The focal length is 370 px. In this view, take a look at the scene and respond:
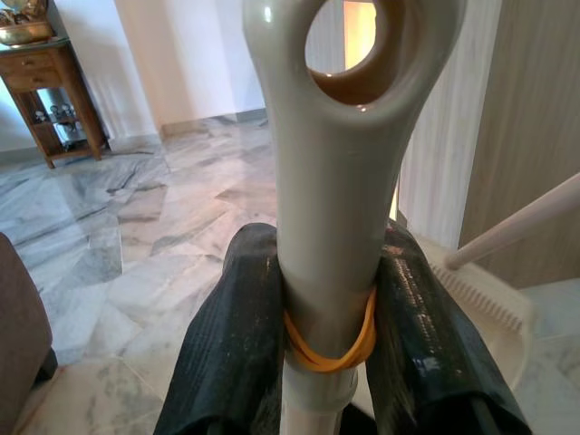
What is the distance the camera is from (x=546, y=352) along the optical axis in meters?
0.912

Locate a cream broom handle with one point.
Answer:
(331, 182)

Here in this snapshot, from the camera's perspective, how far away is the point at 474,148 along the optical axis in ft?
2.716

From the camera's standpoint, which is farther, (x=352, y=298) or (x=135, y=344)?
(x=135, y=344)

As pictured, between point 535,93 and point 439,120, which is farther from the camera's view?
point 439,120

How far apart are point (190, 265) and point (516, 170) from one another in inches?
41.64

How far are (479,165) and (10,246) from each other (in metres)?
1.091

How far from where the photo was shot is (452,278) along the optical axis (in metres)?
0.432

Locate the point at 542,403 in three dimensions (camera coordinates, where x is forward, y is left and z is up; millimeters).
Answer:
(827, -557, -419)

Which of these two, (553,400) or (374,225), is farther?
(553,400)

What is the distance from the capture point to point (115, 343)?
1.084m

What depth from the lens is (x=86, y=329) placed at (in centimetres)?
114.4

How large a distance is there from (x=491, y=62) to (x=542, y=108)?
0.169 m

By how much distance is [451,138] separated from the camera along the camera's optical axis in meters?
0.917

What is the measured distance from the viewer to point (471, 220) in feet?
2.989

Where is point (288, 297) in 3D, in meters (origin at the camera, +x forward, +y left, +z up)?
(0.073, 0.001, -0.016)

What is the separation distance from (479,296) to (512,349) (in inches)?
2.42

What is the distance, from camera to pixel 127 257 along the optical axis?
1433 mm

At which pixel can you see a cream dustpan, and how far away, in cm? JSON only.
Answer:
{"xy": [484, 294], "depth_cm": 42.0}
